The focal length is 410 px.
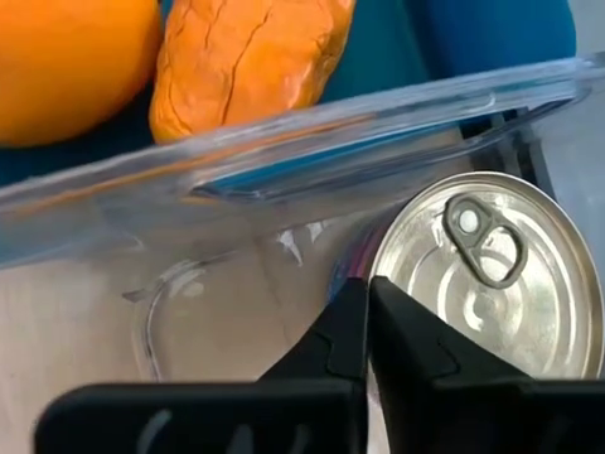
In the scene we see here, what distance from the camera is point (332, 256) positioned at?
0.163m

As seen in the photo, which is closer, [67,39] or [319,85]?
[67,39]

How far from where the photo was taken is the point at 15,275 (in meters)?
0.146

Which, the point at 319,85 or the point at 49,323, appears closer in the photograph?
the point at 319,85

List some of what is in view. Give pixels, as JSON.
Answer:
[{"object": "tin", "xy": [504, 284]}]

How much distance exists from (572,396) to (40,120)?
12.6 cm

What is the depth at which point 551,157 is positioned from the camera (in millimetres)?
177

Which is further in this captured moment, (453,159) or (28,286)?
(453,159)

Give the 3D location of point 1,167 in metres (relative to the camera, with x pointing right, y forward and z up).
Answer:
(-0.102, 0.146, 0.020)

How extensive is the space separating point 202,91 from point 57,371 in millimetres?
109

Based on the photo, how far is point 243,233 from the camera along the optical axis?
15.9 cm

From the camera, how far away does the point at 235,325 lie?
0.514 ft

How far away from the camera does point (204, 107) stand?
112 millimetres

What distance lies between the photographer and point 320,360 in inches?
2.50

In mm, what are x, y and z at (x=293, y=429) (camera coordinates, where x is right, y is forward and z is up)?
(-1, 36, -18)

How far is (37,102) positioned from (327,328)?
0.090 meters

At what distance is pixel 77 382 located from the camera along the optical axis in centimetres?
14.7
